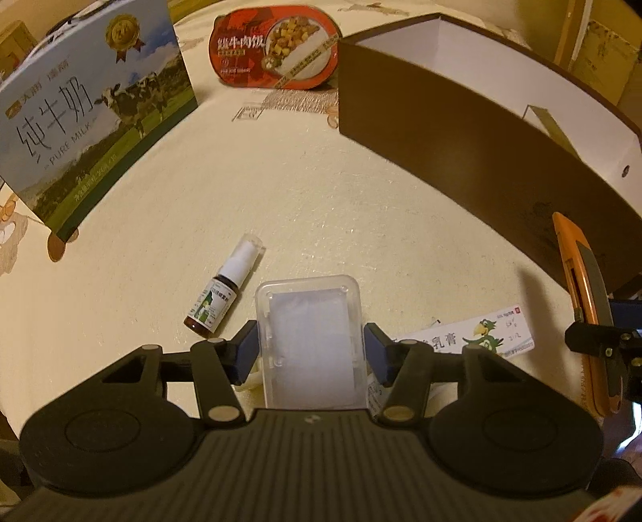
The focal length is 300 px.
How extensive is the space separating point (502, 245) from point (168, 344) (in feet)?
1.015

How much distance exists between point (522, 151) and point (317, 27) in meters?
0.300

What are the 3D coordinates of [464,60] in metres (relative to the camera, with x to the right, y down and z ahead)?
(0.230, -0.293, 0.337)

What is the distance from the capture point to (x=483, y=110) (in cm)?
17.7

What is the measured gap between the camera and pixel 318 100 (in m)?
0.362

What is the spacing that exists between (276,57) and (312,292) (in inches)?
14.26

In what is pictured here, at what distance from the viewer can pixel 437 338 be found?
0.176 metres

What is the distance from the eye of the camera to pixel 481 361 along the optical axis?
8.0cm

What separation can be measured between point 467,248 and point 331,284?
160 mm

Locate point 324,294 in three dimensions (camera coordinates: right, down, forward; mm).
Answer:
(6, 20, 150)

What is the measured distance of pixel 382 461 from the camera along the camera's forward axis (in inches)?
1.80

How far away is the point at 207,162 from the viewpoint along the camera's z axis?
0.316 m

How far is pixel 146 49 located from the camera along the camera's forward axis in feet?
0.831

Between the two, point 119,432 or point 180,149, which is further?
point 180,149

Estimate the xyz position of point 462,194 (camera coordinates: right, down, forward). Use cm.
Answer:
(14.3, -5.8, 25.4)

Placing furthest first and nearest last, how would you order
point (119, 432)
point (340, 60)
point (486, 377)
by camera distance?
point (340, 60)
point (486, 377)
point (119, 432)

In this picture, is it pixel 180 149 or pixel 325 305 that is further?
pixel 180 149

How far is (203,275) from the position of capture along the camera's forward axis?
0.246 metres

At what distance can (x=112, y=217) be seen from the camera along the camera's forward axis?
0.941 feet

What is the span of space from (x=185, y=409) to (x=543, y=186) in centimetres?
32.2

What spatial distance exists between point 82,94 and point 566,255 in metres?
0.453

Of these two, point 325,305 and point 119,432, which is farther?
point 325,305

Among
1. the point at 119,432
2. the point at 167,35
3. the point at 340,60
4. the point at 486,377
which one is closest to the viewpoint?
the point at 119,432
